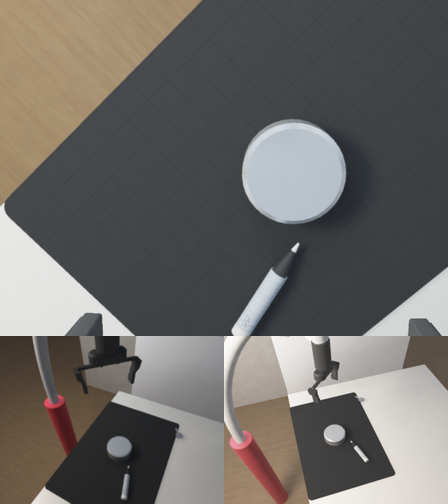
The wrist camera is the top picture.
### What's the depth to the spot at pixel x=286, y=104, in millimeters?
In this image, the depth of the spot at pixel x=286, y=104 is roughly 441 millimeters.

### depth of the marker near x=264, y=296
Give it in millimeters.
Relative to the camera, the marker near x=264, y=296 sits at a depth of 461 millimeters.

### At what distance from the camera does the can near x=293, y=171 appear, in millimeters?
The scene depth at the can near x=293, y=171 is 417 millimeters.

### What distance is the spot at pixel x=246, y=135 from the camera at, in millimeters?
From the viewpoint of this photo, the spot at pixel x=246, y=135 is 449 millimeters away.

